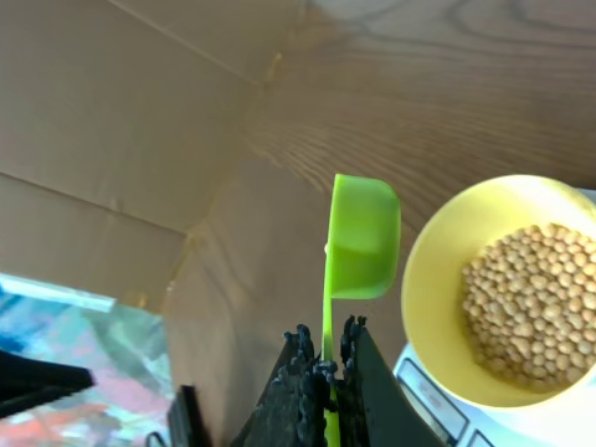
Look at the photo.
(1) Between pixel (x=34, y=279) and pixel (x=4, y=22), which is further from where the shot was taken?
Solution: Pixel (x=34, y=279).
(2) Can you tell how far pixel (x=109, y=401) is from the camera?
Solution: 104.2 cm.
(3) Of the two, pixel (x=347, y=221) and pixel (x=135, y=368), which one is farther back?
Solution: Pixel (x=135, y=368).
